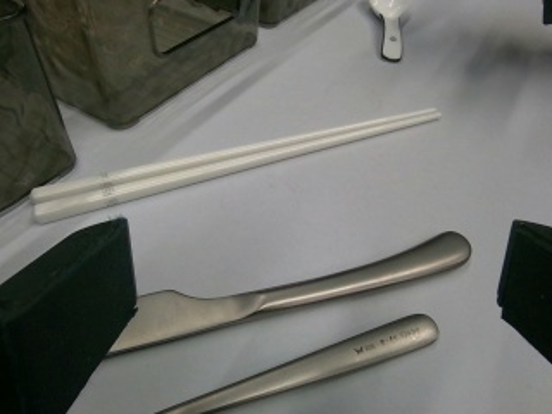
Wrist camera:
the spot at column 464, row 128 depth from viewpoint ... 24.8 cm
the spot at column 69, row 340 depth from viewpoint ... 6.3 cm
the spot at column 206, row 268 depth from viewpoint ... 16.1 cm
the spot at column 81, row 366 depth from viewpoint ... 6.7 cm
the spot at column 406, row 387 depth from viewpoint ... 13.3 cm
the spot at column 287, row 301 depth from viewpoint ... 15.1 cm
